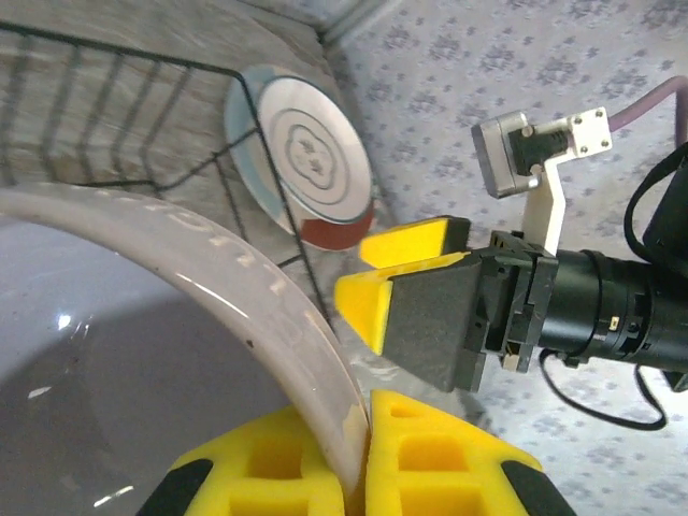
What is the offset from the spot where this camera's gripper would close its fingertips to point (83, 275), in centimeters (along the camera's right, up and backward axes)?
(-6.7, 3.1, -1.1)

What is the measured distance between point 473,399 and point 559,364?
168 mm

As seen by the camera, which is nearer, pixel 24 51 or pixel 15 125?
pixel 15 125

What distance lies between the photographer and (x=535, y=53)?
591mm

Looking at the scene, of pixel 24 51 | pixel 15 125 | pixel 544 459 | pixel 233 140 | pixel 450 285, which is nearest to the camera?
pixel 450 285

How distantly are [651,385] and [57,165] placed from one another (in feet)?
2.50

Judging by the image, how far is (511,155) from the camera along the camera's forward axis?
20.7cm

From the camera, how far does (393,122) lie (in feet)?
2.40

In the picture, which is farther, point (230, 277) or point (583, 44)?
point (583, 44)

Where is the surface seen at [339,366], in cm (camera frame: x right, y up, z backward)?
(-0.2, -1.9, -7.6)

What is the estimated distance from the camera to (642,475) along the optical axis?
638 mm

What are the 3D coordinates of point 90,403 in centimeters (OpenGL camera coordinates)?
(-7.3, -4.1, -11.8)

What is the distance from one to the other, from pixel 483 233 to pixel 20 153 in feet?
1.98

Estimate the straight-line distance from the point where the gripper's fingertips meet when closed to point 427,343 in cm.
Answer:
9.5

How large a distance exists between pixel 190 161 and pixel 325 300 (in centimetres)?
21.6

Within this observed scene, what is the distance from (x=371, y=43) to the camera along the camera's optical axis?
0.72m

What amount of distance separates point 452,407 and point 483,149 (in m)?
0.55

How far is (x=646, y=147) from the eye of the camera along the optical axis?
21.54 inches

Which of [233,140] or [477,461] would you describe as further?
[233,140]

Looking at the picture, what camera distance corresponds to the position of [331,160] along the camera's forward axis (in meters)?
0.57

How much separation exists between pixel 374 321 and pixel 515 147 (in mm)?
110

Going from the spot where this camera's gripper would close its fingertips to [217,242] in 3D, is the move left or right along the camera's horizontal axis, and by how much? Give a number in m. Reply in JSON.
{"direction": "left", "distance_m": 0.024}

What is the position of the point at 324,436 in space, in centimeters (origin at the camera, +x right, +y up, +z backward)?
(-0.4, -2.6, -6.2)

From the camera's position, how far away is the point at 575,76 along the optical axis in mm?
572

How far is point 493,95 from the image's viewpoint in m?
0.63

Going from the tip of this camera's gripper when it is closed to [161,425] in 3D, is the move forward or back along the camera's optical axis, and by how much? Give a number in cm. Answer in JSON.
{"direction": "forward", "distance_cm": 2.8}

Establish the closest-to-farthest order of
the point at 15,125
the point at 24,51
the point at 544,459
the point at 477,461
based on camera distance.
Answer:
the point at 477,461
the point at 15,125
the point at 24,51
the point at 544,459
